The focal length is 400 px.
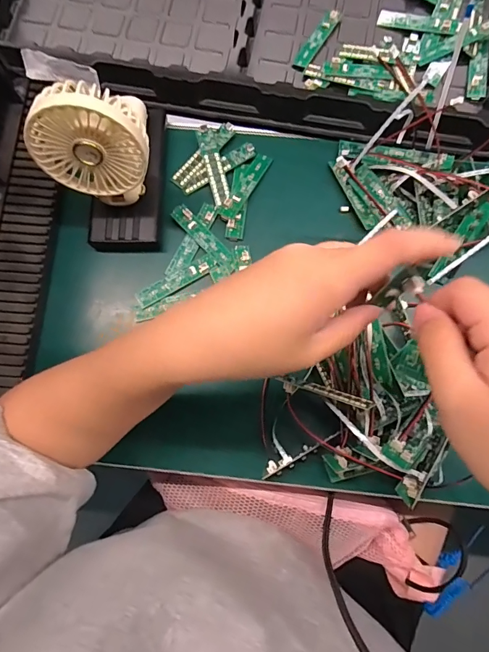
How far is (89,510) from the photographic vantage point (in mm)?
489

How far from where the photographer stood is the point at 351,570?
1.432 feet

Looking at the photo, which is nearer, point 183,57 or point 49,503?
point 49,503

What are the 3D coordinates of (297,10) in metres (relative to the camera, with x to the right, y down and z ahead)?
(0.060, -0.355, 0.445)

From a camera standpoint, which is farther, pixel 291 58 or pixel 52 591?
pixel 291 58

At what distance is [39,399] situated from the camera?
270mm

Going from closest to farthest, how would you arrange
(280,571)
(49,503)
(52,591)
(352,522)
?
(52,591) → (49,503) → (280,571) → (352,522)

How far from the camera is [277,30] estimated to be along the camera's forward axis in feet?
1.437

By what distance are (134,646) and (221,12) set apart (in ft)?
1.864

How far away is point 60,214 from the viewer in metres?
0.391

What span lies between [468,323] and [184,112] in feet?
1.210

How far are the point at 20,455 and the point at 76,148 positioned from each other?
0.228 meters

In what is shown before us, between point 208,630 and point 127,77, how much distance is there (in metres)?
0.486

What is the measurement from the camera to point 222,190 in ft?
1.327

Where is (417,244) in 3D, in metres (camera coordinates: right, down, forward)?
(0.078, -0.037, 0.179)

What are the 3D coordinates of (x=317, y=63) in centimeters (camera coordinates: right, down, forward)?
(7.8, -28.1, 42.4)

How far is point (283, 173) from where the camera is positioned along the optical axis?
1.338ft

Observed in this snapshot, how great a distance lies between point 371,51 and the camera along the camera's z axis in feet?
1.373

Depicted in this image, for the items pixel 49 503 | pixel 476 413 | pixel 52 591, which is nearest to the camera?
pixel 476 413

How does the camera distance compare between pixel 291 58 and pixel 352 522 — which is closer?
pixel 352 522

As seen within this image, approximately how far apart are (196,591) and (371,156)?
40.0cm

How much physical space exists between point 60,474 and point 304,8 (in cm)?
52.5

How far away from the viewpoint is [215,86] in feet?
1.310
